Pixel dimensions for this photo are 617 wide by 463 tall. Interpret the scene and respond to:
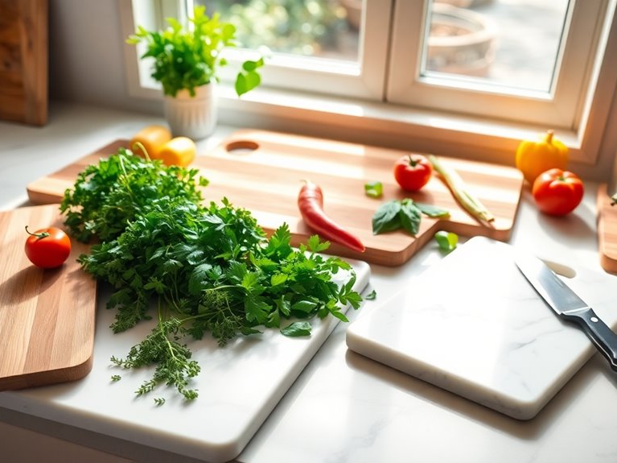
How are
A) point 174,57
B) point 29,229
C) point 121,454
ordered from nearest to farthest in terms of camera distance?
point 121,454
point 29,229
point 174,57

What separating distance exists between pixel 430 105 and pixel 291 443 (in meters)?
1.04

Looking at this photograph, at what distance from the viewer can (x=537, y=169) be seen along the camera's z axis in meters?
1.39

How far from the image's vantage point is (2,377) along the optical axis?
85 centimetres

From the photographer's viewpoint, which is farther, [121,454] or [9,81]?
[9,81]

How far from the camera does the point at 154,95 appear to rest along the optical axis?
1721mm

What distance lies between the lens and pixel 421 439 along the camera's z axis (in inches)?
31.7

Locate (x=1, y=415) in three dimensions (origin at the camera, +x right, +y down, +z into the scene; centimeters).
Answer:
(-43, 25, 92)

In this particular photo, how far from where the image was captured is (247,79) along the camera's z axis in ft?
5.04

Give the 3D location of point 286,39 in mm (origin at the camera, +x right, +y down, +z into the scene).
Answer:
(-58, -513, 1757)

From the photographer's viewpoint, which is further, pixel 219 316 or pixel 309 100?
pixel 309 100

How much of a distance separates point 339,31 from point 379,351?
1.08 meters

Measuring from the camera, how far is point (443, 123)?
5.02 ft

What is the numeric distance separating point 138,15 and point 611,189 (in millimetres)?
1183

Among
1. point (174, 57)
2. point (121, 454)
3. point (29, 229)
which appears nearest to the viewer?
point (121, 454)

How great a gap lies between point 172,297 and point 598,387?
0.62 metres

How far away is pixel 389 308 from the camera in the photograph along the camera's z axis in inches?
38.9

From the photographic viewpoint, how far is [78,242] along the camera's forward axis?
116 cm

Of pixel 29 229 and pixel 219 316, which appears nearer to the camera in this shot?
pixel 219 316

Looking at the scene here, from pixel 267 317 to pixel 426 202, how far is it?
0.50 metres

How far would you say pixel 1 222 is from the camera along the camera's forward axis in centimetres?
120

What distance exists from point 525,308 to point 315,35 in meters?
1.03

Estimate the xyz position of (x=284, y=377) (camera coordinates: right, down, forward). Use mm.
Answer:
(-32, 194, 874)
